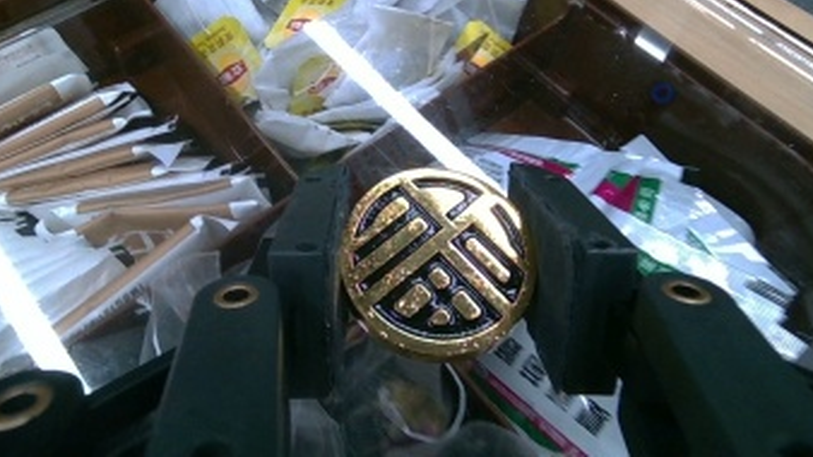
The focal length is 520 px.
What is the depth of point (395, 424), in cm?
12.2
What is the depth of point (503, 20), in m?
0.217
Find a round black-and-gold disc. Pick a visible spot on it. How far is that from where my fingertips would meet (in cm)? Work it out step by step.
Where the fingertips would meet: at (425, 198), depth ≈ 11.2 cm
Round black-and-gold disc: at (436, 270), depth ≈ 8.4 cm
Forward = object depth − fingertip depth = 8.4 − 11.2 = -2.8 cm
Right of the fingertips ≈ 0.0 cm
Down from the fingertips ≈ 1.0 cm
Distance = √(forward² + right² + down²) = √((-2.8)² + 0.0² + 1.0²) = 3.0 cm
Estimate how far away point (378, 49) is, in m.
0.190
